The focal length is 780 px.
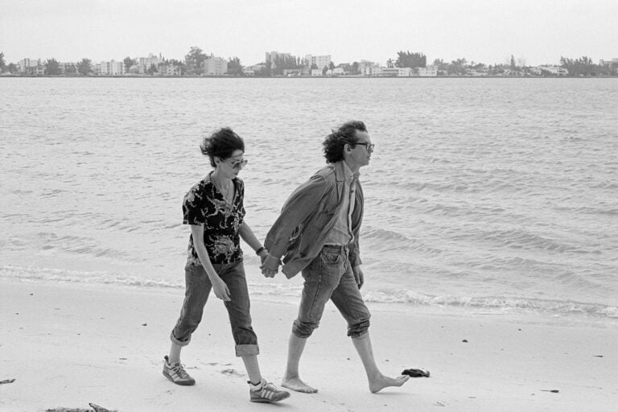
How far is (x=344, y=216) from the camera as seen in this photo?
456 cm

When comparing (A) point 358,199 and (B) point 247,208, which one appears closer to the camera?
(A) point 358,199

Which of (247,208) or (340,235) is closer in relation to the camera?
(340,235)

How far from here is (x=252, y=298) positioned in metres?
8.05

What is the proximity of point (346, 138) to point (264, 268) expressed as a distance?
2.93 feet

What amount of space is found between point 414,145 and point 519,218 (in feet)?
57.0

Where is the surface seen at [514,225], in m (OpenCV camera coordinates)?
(3.61, 0.35, 13.70)

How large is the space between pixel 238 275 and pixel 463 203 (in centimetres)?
1291

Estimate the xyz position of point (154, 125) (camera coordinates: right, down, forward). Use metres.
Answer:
(-8.94, -4.65, 45.22)

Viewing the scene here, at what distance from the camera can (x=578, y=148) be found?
95.7ft

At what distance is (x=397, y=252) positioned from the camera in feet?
38.0

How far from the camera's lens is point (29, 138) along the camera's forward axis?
3428 cm

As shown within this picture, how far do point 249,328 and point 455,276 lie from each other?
595 centimetres

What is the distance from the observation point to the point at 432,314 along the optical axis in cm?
761

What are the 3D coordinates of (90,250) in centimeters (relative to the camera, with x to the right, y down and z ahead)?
(-313, 64, 1116)

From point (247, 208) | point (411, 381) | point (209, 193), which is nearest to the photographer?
point (209, 193)

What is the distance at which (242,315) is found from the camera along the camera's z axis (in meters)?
4.40

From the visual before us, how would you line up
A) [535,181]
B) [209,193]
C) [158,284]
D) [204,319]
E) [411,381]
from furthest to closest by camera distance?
1. [535,181]
2. [158,284]
3. [204,319]
4. [411,381]
5. [209,193]

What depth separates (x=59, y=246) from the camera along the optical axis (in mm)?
11438

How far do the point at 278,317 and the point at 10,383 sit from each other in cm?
309

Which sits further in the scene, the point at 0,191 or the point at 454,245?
the point at 0,191

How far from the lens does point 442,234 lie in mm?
12992

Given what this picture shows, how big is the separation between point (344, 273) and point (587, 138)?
103ft
